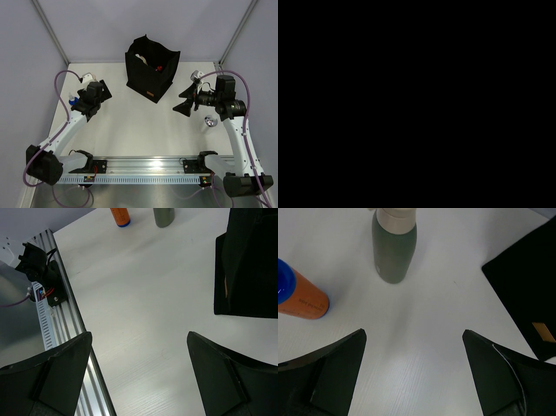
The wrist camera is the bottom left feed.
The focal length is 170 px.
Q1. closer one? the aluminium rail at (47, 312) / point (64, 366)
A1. The closer one is point (64, 366).

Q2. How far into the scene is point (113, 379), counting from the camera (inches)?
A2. 17.1 in from the camera.

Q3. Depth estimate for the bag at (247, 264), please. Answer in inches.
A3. 9.5 in or so.

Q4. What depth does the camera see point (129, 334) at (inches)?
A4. Point (129, 334) sits about 18.5 in away.

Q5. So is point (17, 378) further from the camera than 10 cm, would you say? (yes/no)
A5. No.

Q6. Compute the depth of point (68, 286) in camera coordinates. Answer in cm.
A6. About 58.9 cm.

